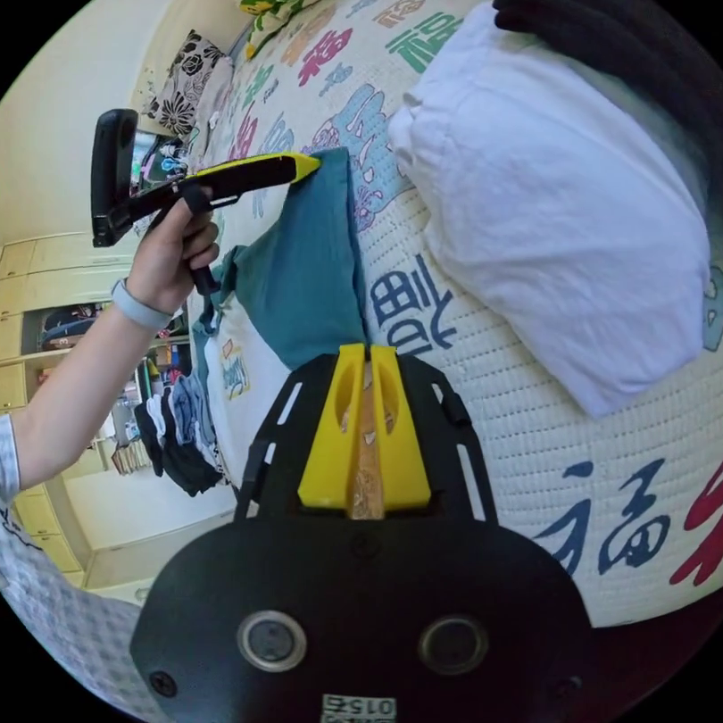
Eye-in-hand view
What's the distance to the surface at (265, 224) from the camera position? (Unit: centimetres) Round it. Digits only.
30
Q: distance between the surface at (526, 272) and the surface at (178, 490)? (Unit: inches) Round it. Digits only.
132
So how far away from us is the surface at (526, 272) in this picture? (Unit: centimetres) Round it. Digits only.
8
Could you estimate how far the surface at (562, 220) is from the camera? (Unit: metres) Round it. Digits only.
0.06
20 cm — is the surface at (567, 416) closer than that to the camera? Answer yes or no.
Yes
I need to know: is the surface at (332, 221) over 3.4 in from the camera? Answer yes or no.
Yes
